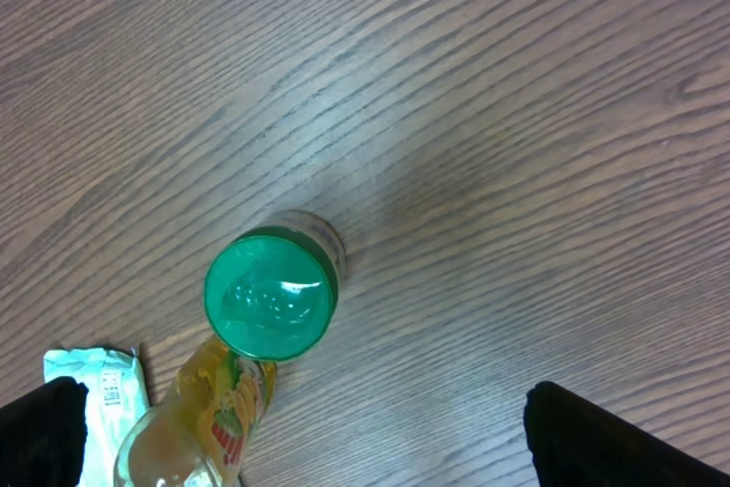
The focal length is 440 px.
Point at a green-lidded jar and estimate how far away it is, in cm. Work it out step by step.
Position in the image: (276, 272)
Edge pixels: (233, 240), (323, 330)
Size in pixels = √((323 - 233)² + (330 - 240)²) = 127 px
Real size ≈ 6.1 cm
Distance from the camera = focal length × real size / size in pixels = 440 × 6.1 / 127 = 21.1 cm
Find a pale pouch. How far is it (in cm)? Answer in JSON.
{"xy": [108, 371], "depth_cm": 30.8}
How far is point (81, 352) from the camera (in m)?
0.322
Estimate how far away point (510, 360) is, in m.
0.290
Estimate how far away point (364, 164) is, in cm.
27.6
